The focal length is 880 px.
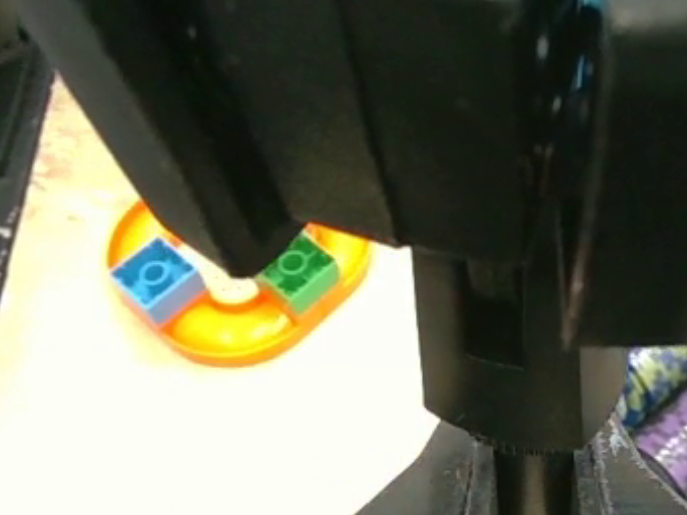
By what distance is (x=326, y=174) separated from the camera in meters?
0.06

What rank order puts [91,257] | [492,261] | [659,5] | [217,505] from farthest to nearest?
[91,257], [217,505], [492,261], [659,5]

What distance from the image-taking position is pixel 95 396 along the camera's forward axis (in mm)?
469

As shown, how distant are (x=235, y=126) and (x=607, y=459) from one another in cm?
6.3

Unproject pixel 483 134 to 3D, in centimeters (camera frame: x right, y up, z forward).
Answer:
(0.9, 0.8, 5.6)

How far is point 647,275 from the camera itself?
0.06 meters

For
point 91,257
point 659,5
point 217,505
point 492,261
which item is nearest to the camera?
point 659,5

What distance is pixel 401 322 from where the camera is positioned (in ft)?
1.53

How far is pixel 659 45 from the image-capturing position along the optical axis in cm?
4.2

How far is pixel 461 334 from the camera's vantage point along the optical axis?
0.09m

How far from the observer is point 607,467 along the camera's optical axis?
0.320 feet

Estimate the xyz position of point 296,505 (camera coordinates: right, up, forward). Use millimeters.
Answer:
(-21, -116, 419)

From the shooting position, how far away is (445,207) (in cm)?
6.2

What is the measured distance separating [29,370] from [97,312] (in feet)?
0.14

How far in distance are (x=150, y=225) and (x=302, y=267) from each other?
9.9cm

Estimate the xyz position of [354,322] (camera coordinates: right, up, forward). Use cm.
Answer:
(0.7, -3.4, 47.0)

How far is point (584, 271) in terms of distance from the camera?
5.8cm

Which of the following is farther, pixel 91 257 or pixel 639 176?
pixel 91 257

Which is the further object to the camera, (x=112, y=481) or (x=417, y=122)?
(x=112, y=481)

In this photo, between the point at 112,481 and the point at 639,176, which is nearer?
the point at 639,176

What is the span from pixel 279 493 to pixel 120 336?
0.13 meters

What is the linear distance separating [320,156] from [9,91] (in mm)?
561

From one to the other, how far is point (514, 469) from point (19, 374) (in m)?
0.42
